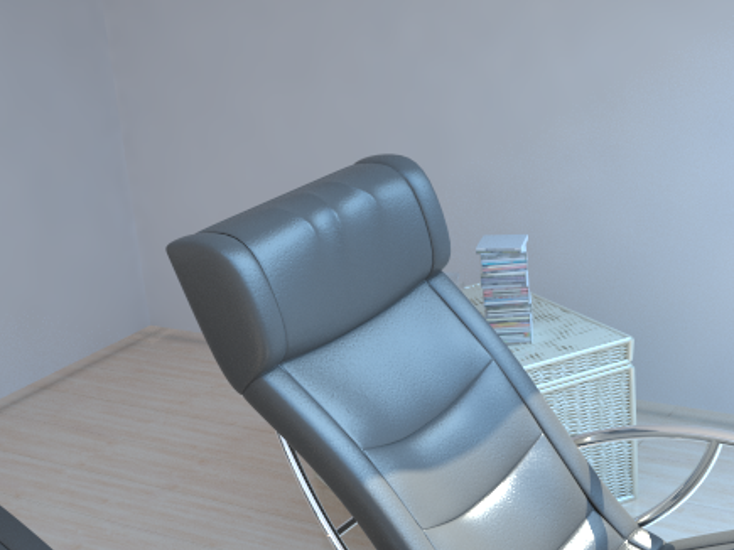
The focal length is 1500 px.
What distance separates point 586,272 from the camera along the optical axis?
4994 mm

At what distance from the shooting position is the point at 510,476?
327 cm

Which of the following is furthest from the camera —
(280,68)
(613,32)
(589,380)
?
(280,68)

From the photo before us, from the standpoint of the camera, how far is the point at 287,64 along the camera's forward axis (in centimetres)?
543

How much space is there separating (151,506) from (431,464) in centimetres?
179

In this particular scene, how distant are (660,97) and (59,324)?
2509mm

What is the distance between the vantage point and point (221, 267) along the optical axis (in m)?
2.90

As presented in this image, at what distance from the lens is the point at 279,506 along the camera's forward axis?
4.59m

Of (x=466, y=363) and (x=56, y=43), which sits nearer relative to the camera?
(x=466, y=363)

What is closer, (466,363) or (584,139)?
(466,363)

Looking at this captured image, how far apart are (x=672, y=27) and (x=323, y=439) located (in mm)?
2208

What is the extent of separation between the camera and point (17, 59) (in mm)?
5512

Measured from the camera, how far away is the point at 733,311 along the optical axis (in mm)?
4739

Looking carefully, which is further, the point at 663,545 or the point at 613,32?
the point at 613,32

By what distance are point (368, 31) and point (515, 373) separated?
212 cm

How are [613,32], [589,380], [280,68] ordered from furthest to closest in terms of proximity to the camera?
[280,68] → [613,32] → [589,380]

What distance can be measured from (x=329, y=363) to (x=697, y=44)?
200cm

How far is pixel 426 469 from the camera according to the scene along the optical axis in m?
3.09

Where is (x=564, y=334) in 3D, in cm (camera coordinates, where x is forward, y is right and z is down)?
(436, 57, 18)

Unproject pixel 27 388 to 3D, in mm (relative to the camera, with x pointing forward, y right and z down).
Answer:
(5700, -1301, 437)

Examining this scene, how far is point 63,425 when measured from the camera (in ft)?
17.7

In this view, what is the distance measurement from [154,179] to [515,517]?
314 cm

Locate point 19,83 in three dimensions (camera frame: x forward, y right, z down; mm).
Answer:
(5532, -1284, -706)
